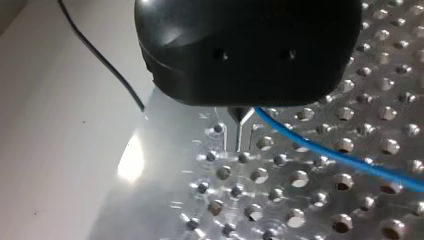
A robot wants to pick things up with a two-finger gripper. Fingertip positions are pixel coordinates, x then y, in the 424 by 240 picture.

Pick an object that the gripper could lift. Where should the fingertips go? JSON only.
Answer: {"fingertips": [[243, 160], [320, 127]]}

